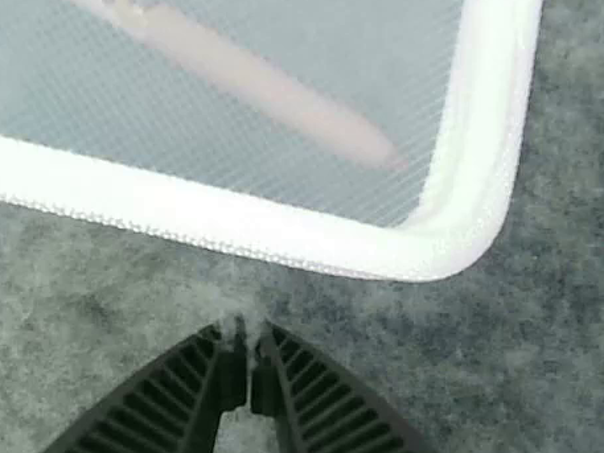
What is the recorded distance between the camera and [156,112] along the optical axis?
0.144 metres

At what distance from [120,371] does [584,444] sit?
107 millimetres

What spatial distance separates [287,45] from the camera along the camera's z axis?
14.6cm

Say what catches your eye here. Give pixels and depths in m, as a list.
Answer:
- beige pen (214, 53): 0.146 m

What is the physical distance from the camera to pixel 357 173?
0.142 metres

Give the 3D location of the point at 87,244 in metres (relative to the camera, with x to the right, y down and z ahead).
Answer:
(-0.051, 0.004, 0.140)

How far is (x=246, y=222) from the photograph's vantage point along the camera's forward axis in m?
0.120

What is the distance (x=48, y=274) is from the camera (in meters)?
0.140

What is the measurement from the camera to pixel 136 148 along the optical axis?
14.3 cm

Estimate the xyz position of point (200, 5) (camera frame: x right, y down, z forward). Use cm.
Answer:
(-2.5, -5.4, 14.7)

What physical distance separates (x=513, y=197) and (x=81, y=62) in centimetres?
10.9

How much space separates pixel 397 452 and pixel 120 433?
0.141 ft

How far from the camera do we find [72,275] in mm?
139

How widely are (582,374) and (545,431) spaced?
15 millimetres

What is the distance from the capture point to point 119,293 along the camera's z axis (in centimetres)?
13.9
